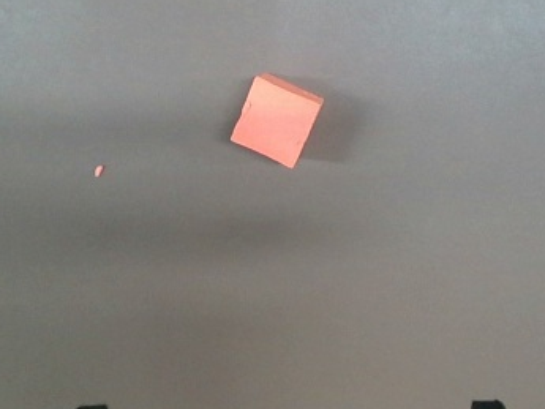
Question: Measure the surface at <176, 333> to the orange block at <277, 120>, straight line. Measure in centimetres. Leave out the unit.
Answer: 27.0

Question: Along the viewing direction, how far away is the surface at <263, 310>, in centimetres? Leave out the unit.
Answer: 63.5

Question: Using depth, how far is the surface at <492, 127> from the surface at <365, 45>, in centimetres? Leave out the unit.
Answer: 13.9

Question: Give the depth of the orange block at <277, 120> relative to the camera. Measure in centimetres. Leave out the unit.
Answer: 52.0

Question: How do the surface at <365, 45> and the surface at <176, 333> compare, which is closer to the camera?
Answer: surface at <365, 45>

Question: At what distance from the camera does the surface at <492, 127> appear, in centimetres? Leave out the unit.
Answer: 54.8

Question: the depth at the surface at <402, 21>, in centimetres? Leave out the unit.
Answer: 53.8

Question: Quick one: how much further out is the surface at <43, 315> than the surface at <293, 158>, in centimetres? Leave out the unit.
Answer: 15.2

